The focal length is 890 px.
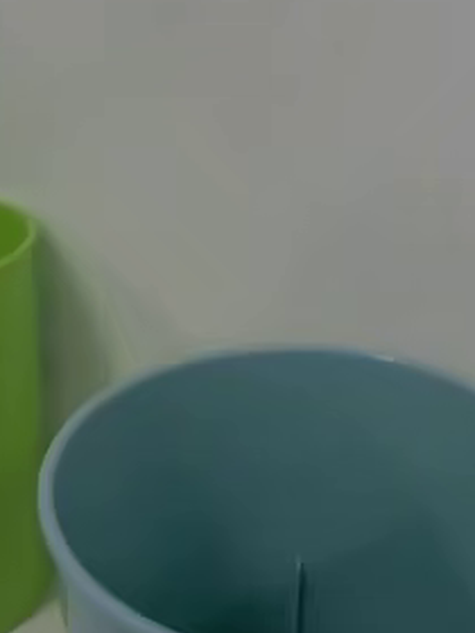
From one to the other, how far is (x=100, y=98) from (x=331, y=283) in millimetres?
149

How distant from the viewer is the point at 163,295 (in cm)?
45.6

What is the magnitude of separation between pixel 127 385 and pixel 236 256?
0.123m

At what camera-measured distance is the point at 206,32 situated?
1.285ft

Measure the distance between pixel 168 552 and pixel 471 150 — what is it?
197 millimetres

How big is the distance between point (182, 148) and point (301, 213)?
6.9cm

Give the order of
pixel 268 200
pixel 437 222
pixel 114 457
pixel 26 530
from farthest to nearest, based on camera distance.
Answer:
pixel 26 530 > pixel 268 200 > pixel 437 222 > pixel 114 457

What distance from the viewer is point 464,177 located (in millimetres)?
350

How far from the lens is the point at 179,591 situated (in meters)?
0.366

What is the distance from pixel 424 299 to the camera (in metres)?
0.376

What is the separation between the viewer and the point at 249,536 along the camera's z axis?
370 mm

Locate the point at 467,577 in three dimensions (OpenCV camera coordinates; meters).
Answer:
(0.084, 0.096, 0.332)

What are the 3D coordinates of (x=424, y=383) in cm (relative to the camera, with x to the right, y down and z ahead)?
(6.8, 2.4, 32.9)

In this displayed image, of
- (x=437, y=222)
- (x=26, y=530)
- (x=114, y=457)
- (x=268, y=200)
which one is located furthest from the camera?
(x=26, y=530)

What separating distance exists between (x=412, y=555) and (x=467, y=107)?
17.4cm

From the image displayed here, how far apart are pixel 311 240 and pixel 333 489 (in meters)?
0.110

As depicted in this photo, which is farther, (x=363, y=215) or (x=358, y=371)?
(x=363, y=215)

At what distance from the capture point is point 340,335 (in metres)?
0.407

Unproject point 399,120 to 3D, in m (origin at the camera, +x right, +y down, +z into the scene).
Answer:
(0.064, -0.078, 0.356)

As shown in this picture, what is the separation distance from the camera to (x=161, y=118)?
420 mm

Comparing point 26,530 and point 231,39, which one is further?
point 26,530

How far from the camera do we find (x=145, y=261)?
456mm

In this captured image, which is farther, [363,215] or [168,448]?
[363,215]
